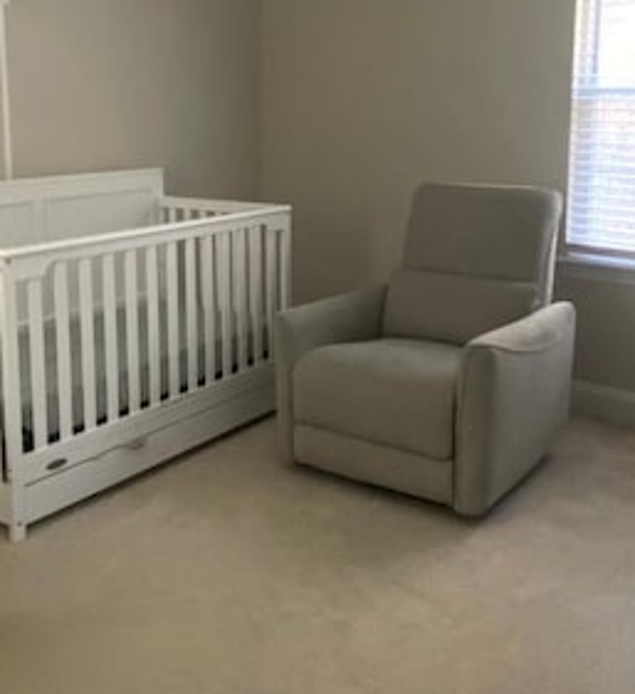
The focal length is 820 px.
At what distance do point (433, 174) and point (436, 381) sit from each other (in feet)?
4.41

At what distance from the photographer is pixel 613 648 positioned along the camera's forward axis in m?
2.16

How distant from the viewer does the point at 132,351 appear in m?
2.86

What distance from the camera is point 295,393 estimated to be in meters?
2.92

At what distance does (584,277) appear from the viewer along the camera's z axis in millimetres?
3389

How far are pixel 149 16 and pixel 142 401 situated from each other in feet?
5.76

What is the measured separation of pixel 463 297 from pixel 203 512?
3.87 feet

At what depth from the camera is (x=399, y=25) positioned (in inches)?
139

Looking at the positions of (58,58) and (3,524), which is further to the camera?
(58,58)

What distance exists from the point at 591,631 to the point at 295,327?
1296 mm

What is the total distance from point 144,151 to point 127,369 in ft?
4.12

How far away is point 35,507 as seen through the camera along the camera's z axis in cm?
266

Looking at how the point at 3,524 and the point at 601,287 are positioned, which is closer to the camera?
the point at 3,524

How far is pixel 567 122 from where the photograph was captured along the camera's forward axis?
323cm

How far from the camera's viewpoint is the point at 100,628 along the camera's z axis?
2.24m

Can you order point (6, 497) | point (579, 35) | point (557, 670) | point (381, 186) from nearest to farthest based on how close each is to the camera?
point (557, 670), point (6, 497), point (579, 35), point (381, 186)

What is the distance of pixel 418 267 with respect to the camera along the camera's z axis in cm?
326

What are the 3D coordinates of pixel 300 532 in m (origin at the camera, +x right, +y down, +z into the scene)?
(-0.05, 0.52, 2.66)

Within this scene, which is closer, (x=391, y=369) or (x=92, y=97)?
(x=391, y=369)

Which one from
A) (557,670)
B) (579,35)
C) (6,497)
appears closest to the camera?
(557,670)

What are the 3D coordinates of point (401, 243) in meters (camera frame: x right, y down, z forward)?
(0.40, -0.51, 3.85)

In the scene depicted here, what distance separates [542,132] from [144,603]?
7.47ft

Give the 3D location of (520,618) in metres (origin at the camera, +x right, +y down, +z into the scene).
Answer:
(0.51, 0.65, 2.26)
